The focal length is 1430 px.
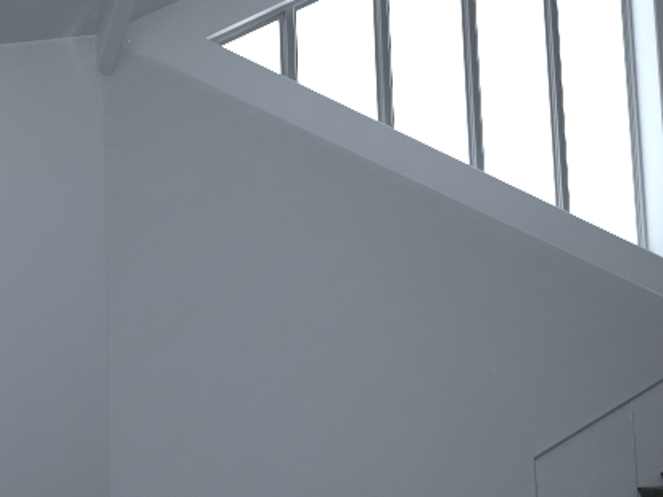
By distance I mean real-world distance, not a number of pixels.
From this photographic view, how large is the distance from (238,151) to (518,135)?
4.25 metres

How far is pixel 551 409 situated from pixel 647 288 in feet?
7.22

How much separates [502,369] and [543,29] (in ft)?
15.6

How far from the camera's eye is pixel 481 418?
1693 centimetres

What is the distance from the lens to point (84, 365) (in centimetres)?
1465

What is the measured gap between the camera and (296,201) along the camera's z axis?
1628 cm

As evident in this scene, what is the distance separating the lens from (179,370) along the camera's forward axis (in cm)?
1539

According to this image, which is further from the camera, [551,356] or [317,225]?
[551,356]

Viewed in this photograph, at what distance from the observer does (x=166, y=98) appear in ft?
51.8

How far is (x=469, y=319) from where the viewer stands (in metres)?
17.0

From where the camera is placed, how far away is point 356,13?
17.7 metres

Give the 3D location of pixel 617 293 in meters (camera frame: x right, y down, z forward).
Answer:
(3.63, 0.57, 18.04)

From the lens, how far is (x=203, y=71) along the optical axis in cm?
1602

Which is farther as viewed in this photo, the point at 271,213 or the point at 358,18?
the point at 358,18

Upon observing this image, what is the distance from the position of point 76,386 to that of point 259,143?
3559mm

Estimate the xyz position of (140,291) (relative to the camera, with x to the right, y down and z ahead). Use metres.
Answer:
(-2.04, 0.46, 15.34)

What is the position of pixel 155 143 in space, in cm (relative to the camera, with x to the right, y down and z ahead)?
(-192, -114, 1565)

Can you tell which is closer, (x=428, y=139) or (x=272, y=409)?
(x=272, y=409)

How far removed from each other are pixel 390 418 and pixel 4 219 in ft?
17.1

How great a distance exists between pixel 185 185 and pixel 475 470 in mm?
4788

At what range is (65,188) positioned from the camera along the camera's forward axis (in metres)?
14.6
